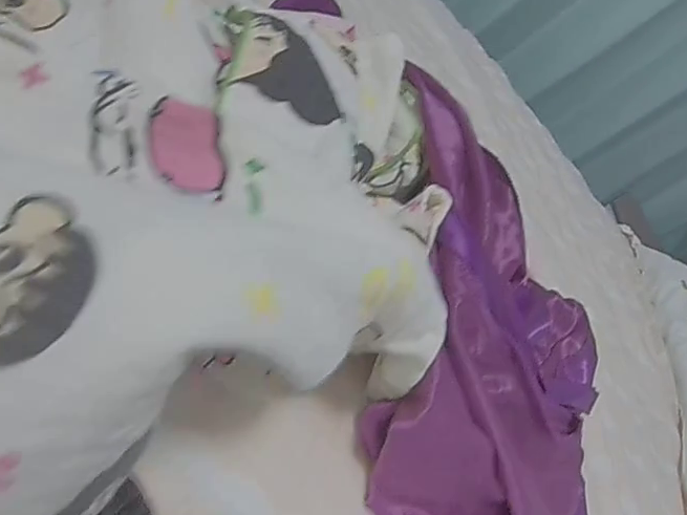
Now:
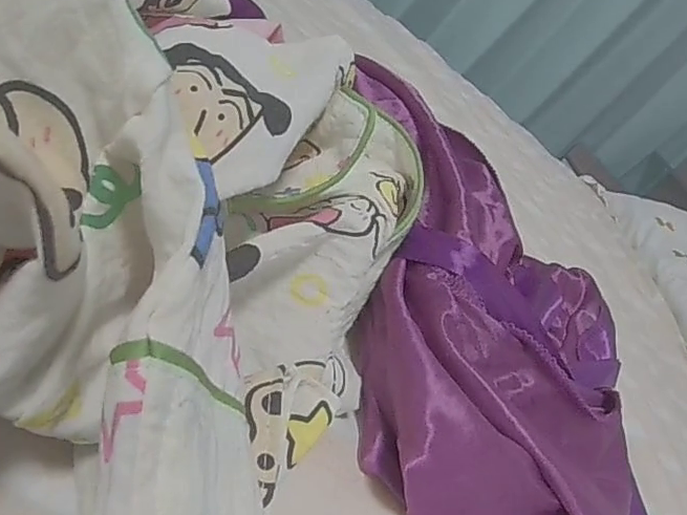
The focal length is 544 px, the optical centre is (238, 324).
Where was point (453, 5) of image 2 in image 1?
[532, 32]
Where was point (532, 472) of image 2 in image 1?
[490, 463]
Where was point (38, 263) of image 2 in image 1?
moved
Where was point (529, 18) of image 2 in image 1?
[604, 60]
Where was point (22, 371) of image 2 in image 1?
moved
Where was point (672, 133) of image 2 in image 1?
out of view
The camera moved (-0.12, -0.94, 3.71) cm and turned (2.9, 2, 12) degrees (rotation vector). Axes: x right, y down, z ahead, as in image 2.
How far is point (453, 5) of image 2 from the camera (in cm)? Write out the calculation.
Match in image 1: (532, 32)
Lens distortion: too large to triangulate
Estimated depth ≈ 119.7 cm
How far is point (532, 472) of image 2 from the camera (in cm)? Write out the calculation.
Match in image 1: (490, 463)
Lens distortion: too large to triangulate
Estimated depth ≈ 18.9 cm
